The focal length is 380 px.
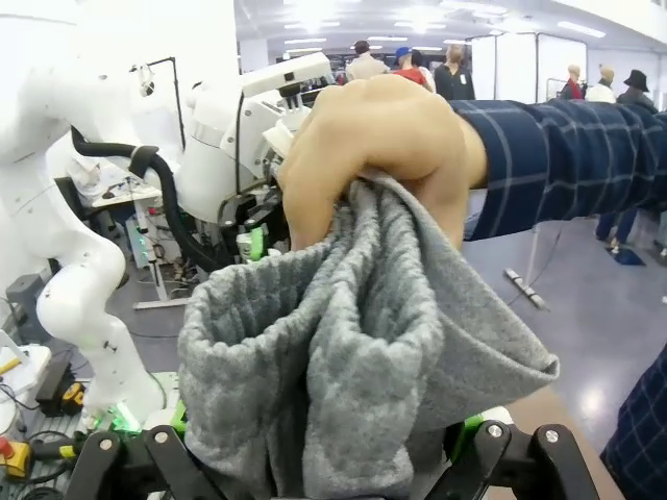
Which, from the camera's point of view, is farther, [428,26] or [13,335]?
[428,26]

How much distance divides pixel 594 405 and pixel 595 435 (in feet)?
0.616

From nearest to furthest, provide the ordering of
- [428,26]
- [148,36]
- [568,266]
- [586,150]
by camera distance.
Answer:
[586,150], [568,266], [148,36], [428,26]

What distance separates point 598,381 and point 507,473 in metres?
2.043

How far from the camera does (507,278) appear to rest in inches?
97.79

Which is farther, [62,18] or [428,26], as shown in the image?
[428,26]

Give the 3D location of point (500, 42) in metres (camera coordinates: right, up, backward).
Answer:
(2.480, 3.264, -4.577)

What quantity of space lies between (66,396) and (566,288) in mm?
2762

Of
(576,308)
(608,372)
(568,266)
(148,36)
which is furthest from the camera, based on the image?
(148,36)

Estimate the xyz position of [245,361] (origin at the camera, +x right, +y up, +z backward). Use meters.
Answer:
(-0.019, -0.021, -0.077)

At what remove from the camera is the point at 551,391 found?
0.570 m

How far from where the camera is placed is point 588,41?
12.946 ft

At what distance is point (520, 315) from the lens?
2116mm

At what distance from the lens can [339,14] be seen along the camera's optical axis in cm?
475.6

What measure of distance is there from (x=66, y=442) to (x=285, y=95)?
802 mm

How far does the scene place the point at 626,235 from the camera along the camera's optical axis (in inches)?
100.17

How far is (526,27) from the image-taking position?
4.181m

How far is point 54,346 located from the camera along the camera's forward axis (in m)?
2.094

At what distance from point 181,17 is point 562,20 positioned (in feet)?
15.658

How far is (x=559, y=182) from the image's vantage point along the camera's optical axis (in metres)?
0.207

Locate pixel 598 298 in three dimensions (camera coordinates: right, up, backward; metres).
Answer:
(1.798, -0.246, -2.126)

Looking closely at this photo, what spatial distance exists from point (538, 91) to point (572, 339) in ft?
12.716
